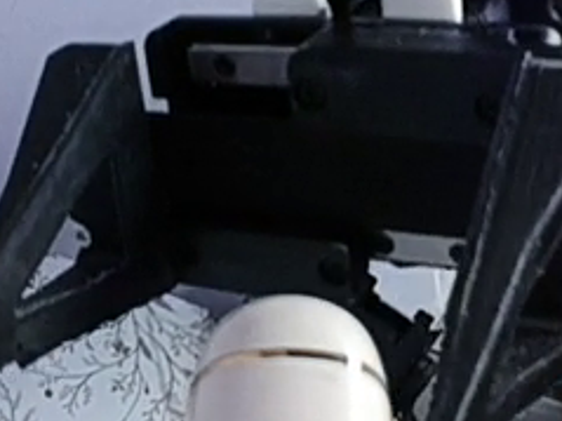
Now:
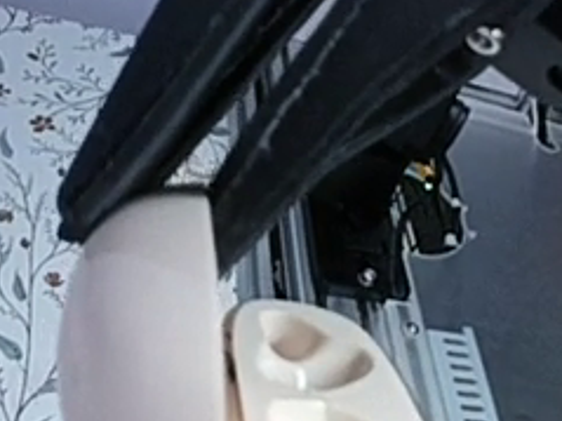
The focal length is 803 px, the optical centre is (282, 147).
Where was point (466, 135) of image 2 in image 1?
[432, 391]
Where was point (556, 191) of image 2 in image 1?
out of view
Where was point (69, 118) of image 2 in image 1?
[59, 346]
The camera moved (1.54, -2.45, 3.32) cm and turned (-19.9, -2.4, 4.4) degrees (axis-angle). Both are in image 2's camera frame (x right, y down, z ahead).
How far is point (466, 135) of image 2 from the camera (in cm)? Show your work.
In image 1: (432, 391)
Lens distortion: too large to triangulate
Depth ≈ 74.5 cm
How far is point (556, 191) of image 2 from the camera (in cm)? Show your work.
In image 1: out of view, so can't triangulate
Depth ≈ 72.7 cm
